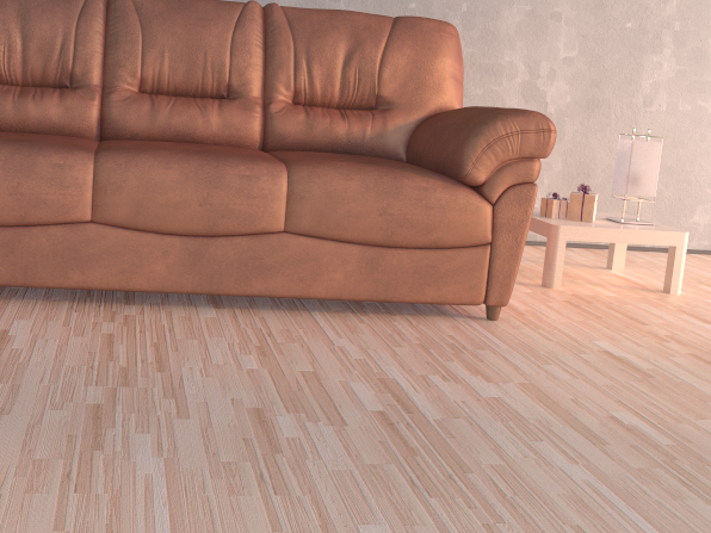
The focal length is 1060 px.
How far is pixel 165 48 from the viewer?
362 cm

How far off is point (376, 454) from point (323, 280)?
120 cm

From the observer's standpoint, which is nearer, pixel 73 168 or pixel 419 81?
pixel 73 168

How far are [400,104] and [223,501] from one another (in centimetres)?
234

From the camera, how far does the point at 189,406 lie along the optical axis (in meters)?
2.20

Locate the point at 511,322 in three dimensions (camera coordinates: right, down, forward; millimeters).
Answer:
(482, 174, 3324)

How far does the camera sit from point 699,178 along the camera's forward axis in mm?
5274

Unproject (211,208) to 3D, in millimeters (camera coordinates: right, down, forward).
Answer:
(-415, -168, 3029)

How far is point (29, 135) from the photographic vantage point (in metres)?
3.31

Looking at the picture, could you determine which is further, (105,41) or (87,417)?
(105,41)

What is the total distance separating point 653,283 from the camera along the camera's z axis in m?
4.32

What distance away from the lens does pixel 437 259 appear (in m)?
3.22

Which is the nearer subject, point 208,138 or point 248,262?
point 248,262

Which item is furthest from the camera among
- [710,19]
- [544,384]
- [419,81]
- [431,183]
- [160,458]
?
[710,19]

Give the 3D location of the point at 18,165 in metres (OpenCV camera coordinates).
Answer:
(-0.94, -0.28, 2.91)

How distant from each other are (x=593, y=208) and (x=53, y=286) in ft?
6.97

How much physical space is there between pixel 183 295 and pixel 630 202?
271 cm

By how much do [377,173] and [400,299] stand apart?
15.4 inches

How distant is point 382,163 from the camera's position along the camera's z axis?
330 cm

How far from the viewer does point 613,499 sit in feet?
6.24

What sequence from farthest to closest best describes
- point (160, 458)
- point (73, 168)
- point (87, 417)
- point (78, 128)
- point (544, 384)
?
point (78, 128) > point (73, 168) > point (544, 384) > point (87, 417) > point (160, 458)

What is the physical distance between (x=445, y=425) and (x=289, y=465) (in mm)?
446

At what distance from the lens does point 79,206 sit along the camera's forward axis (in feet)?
9.73
